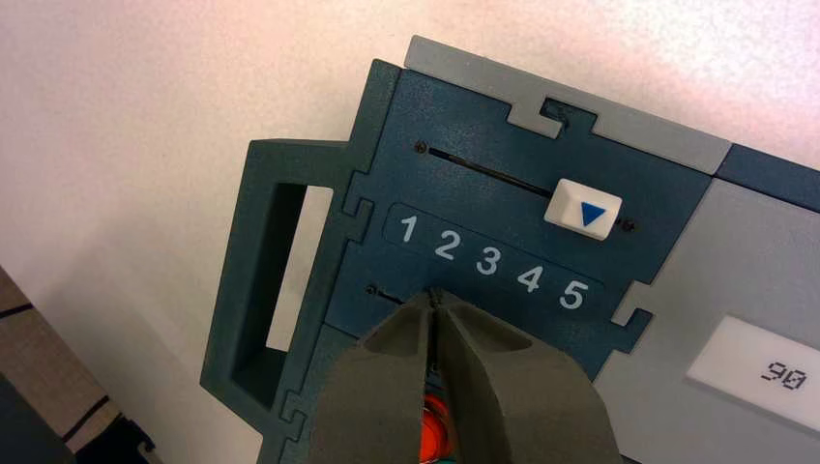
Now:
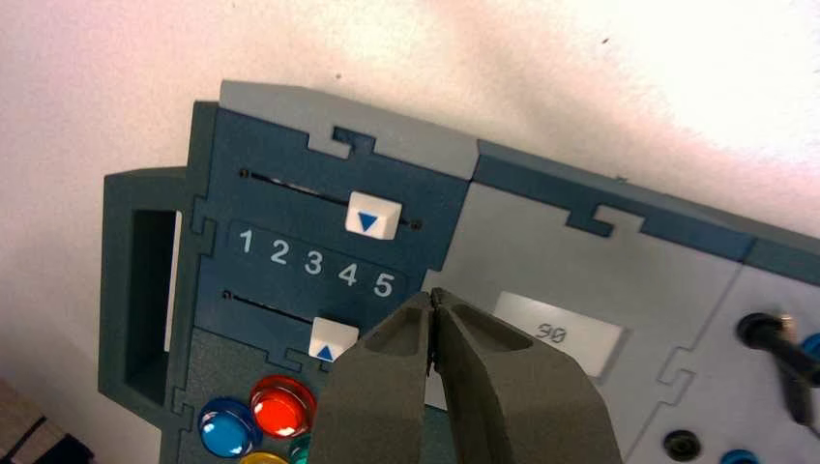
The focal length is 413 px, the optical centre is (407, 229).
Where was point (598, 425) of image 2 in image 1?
on the gripper
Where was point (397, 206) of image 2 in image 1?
[617, 200]
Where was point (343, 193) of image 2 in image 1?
[545, 181]
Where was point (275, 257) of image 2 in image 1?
[440, 250]
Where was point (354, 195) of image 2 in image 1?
[562, 183]
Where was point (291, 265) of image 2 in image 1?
[459, 261]
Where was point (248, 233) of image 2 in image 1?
[411, 219]
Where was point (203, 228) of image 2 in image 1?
[357, 209]
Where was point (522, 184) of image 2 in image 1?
[785, 184]
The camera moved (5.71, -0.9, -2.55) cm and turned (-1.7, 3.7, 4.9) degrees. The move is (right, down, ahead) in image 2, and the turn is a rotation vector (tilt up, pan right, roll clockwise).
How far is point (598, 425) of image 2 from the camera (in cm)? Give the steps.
Match in image 1: it moves with the camera, so can't triangulate
Depth ~ 7.0 cm
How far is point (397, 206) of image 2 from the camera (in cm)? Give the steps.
Match in image 1: (617, 200)
Lens distortion: small
Corrected for the turn = (617, 200) rotated by (1.7, -3.7, -4.9) degrees = (581, 172)
Shift in x = 581 - 397 = 184 px
Pixels from centre = 581 - 407 = 174 px
Depth = (focal length * move right - pixels from centre * move ahead) / shift = (413 * 5.71 - 174 * (-2.55)) / 184 = (2358.23 - (-443.7)) / 184 = 2801.93 / 184 = 15.2 cm
